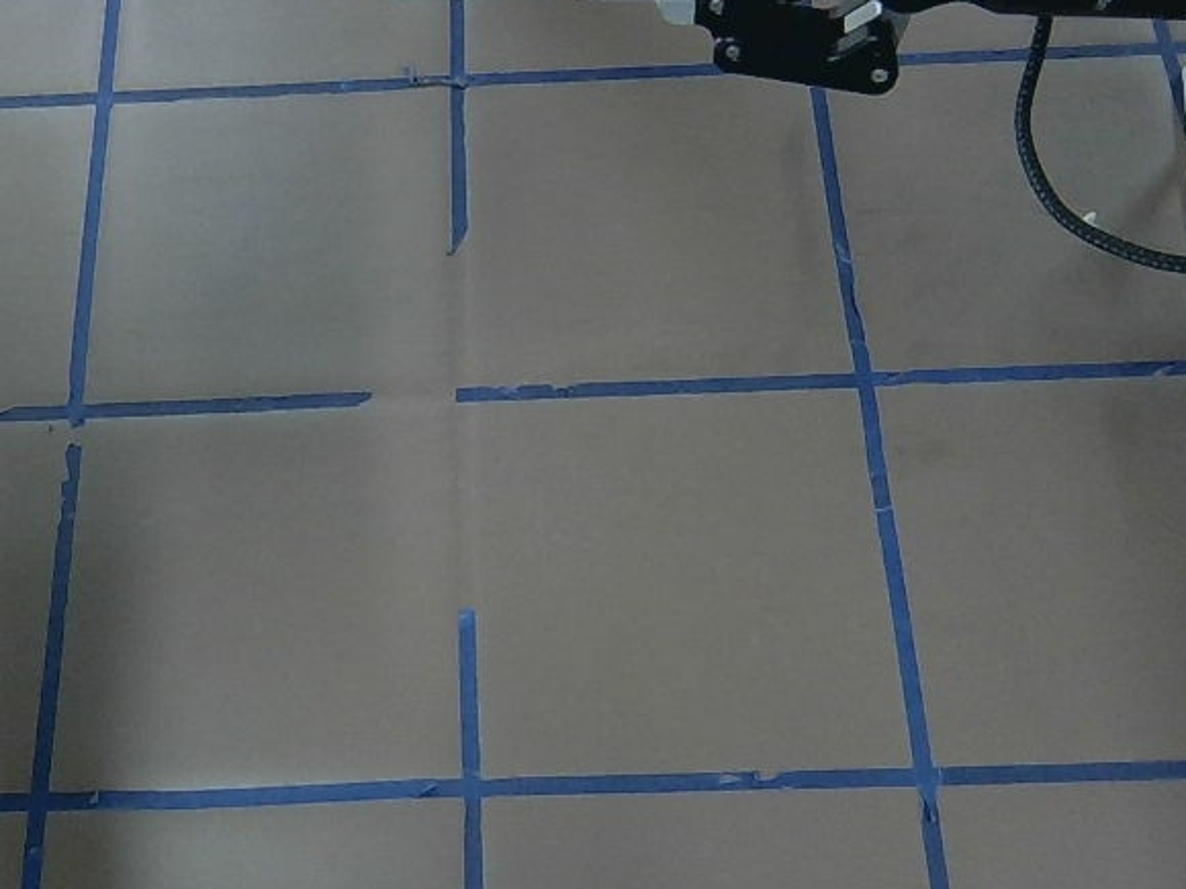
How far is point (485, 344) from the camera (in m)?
0.900
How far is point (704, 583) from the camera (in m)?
0.827
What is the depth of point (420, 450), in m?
0.869
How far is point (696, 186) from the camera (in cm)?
93.9
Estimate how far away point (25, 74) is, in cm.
100.2
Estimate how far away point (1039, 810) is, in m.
0.764
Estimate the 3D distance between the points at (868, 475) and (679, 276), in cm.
17.1
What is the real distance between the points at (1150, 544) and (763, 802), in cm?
27.6
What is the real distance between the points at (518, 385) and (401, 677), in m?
0.197
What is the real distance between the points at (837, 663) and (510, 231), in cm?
34.0
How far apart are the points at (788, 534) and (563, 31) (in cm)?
38.9
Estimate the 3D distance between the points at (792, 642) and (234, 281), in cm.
41.4
